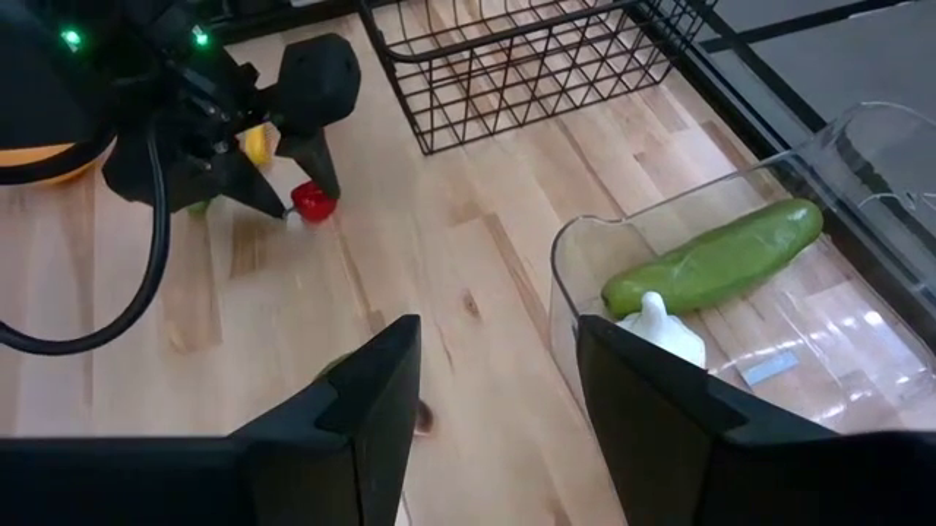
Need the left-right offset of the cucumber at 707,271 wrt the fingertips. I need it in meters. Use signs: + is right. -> +0.142
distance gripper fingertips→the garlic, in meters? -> 0.184
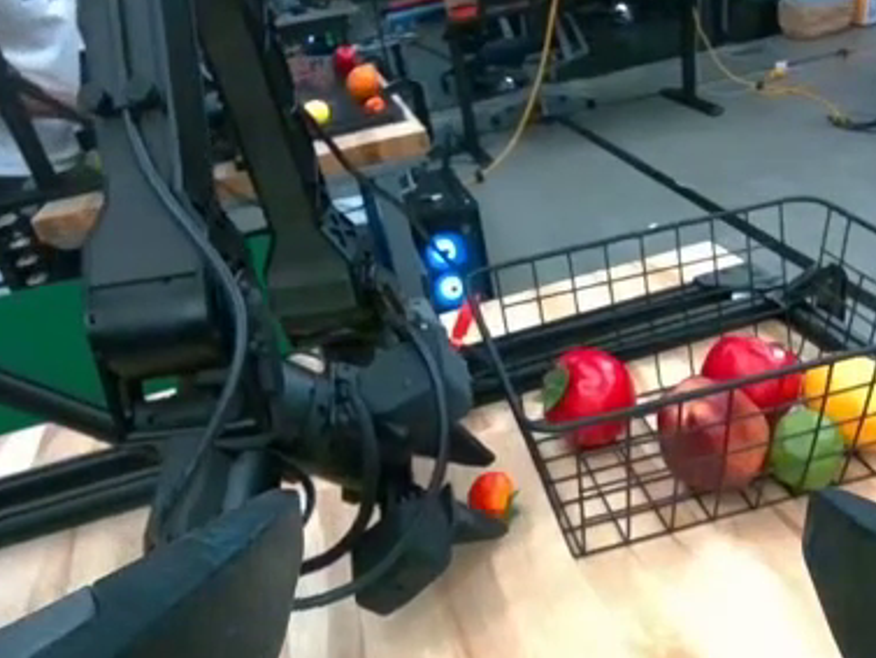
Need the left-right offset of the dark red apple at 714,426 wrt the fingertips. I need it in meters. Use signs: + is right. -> +0.119
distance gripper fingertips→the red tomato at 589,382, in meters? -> 0.422
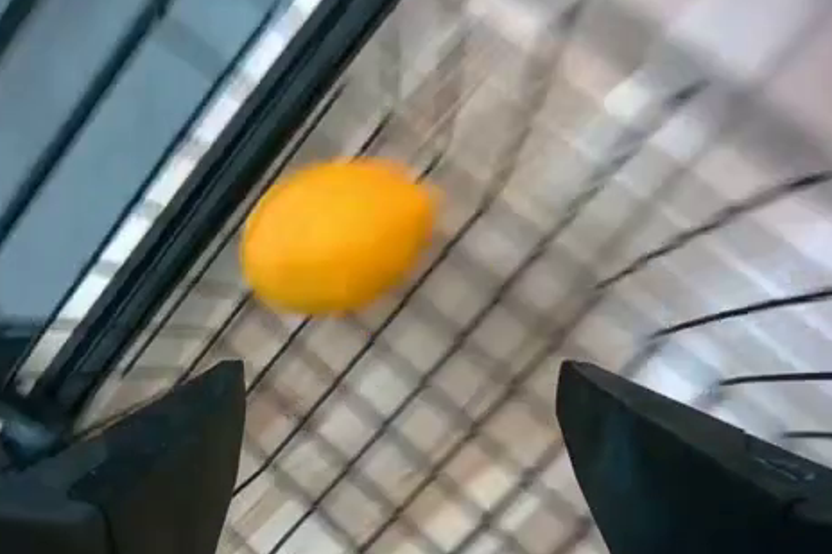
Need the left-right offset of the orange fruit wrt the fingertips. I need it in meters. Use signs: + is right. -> -0.014
